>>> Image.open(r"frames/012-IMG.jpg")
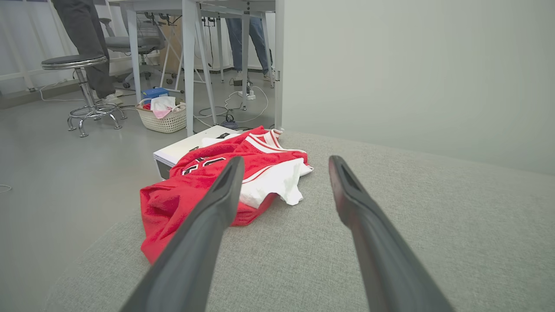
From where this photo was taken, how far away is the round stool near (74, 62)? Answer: I'd say 45.7 inches.
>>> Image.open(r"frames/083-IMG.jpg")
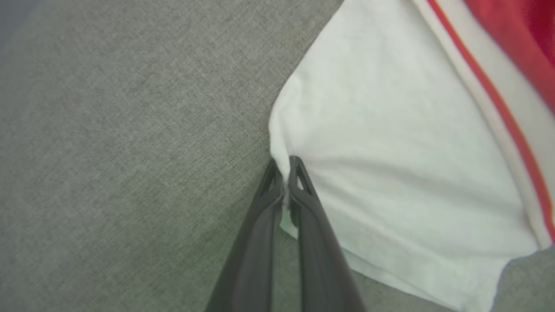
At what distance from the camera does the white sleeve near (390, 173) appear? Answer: 4.2 inches, roughly.
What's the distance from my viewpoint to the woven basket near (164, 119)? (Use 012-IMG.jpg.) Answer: The woven basket near (164, 119) sits about 50.0 inches away.
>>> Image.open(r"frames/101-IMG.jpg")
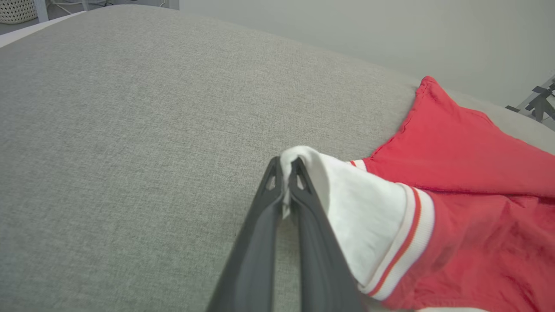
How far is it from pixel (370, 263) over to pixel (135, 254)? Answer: Estimated: 5.5 inches.
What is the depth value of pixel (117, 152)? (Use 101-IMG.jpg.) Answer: Looks like 6.1 inches.
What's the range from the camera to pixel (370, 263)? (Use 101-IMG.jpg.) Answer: Its depth is about 4.8 inches.
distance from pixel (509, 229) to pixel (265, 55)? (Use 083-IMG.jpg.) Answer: approx 5.9 inches
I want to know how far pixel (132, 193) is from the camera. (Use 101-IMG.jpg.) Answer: Estimated at 5.5 inches.
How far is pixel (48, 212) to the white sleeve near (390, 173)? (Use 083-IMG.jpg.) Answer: The distance is about 6.7 inches.
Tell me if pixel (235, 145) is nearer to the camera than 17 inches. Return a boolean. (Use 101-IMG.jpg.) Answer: true
